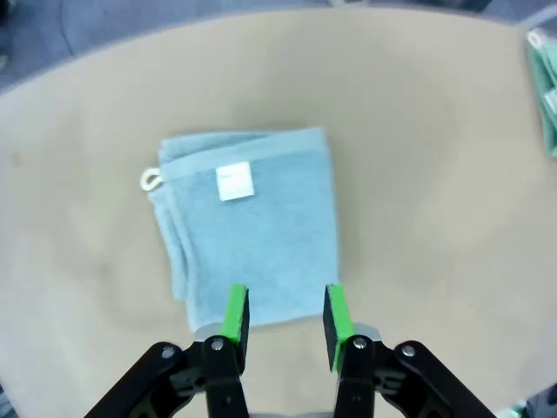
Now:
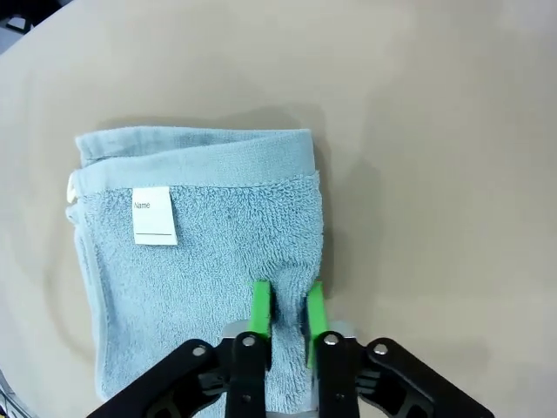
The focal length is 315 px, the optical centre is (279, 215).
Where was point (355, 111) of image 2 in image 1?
[336, 116]
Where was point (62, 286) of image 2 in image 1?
[123, 266]
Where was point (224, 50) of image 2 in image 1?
[263, 87]
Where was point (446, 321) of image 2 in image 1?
[398, 215]
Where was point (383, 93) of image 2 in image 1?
[348, 107]
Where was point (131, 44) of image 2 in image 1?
[193, 80]
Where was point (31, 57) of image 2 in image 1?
[76, 83]
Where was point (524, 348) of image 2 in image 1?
[445, 226]
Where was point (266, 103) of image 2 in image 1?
[291, 115]
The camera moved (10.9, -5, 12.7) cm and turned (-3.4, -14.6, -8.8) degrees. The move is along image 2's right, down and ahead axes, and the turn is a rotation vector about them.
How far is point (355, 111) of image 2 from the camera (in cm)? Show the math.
Match in image 1: (336, 116)
Lens distortion: small
Corrected for the turn = (336, 116) rotated by (3.4, 14.6, 8.8) degrees = (445, 103)
Parallax in x = 445 - 355 = 90 px
Pixels from centre = 445 - 279 = 166 px
Depth = (focal length * move right - pixels from centre * move ahead) / parallax = (315 * 10.9 - 166 * 12.7) / 90 = (3433.5 - 2108.2) / 90 = 1325.3 / 90 = 14.7 cm
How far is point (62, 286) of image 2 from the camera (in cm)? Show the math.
Match in image 1: (123, 266)
Lens distortion: too large to triangulate
Depth by eye: about 24.3 cm
